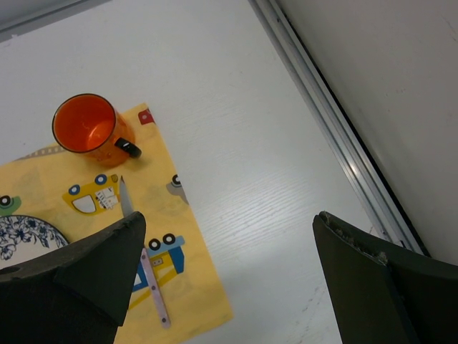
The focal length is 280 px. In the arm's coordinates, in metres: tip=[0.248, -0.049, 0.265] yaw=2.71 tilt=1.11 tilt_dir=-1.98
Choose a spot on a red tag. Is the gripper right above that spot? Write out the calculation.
Red tag: pixel (145, 116)
Going straight down, the gripper lands at: (240, 239)
Gap right in the picture ≈ -0.153 m
Gap up in the picture ≈ 0.198 m
Picture right, in the arm's axes = (cos(yaw), sin(yaw)) = (cos(2.71), sin(2.71)) = (-0.908, 0.418)
Picture up, in the arm's axes = (-sin(yaw), cos(yaw)) = (-0.418, -0.908)
Move = gap right * picture right + gap up * picture up = -0.153 * (-0.908, 0.418) + 0.198 * (-0.418, -0.908) = (0.056, -0.244) m
New position = tip + move = (0.248, -0.049) + (0.056, -0.244) = (0.304, -0.293) m
Distance to move = sqrt(0.056^2 + (-0.244)^2) = 0.250 m
Lined up (within 0.02 m)? 0.250 >= 0.02, so no
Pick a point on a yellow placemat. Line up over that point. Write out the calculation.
Yellow placemat: pixel (54, 182)
Going straight down, the gripper lands at: (240, 239)
Gap right in the picture ≈ -0.292 m
Gap up in the picture ≈ 0.089 m
Picture right, in the arm's axes = (cos(yaw), sin(yaw)) = (cos(2.71), sin(2.71)) = (-0.908, 0.418)
Picture up, in the arm's axes = (-sin(yaw), cos(yaw)) = (-0.418, -0.908)
Move = gap right * picture right + gap up * picture up = -0.292 * (-0.908, 0.418) + 0.089 * (-0.418, -0.908) = (0.228, -0.203) m
New position = tip + move = (0.248, -0.049) + (0.228, -0.203) = (0.476, -0.252) m
Distance to move = sqrt(0.228^2 + (-0.203)^2) = 0.305 m
Lined up already (within 0.02 m)? 0.305 >= 0.02, so no
